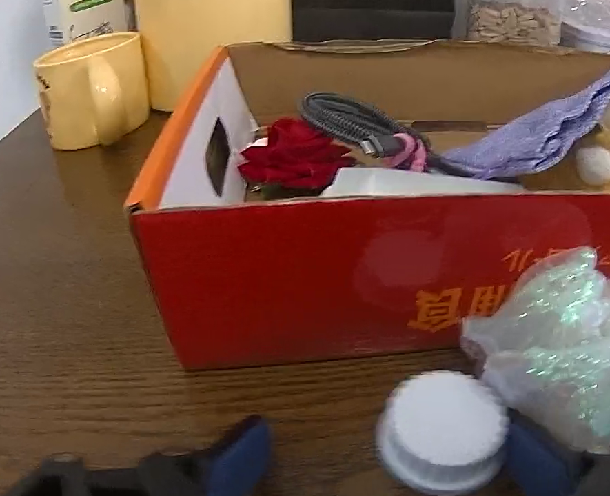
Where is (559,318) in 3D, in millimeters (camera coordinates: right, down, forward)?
(71, 19, 131)

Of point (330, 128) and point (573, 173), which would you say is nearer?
point (573, 173)

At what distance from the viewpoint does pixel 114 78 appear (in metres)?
0.347

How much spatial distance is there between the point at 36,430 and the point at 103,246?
0.401 ft

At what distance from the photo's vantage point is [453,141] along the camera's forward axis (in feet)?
1.163

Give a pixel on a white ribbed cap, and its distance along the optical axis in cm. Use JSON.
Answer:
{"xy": [440, 446], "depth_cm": 13.6}

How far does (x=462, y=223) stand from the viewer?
0.152 metres

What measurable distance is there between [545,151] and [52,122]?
14.74 inches

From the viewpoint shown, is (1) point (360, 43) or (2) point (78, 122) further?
(2) point (78, 122)

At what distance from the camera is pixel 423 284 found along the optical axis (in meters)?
0.167

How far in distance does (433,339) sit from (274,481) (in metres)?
0.078

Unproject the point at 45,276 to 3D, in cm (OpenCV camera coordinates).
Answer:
(-14.3, 1.2, 25.6)

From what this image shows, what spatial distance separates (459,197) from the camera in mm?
146

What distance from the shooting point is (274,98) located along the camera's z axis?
358mm

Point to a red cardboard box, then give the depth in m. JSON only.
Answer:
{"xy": [284, 281], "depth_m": 0.164}

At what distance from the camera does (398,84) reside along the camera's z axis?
35.4 centimetres

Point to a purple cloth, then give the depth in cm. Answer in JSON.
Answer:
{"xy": [539, 129], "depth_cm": 20.6}

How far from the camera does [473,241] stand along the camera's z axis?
0.513ft

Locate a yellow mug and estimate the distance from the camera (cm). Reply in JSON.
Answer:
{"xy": [91, 91], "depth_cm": 34.4}

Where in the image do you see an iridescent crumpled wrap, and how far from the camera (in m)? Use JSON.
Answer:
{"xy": [573, 363], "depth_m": 0.122}

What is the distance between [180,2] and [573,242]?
354 mm

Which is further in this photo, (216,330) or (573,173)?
(573,173)
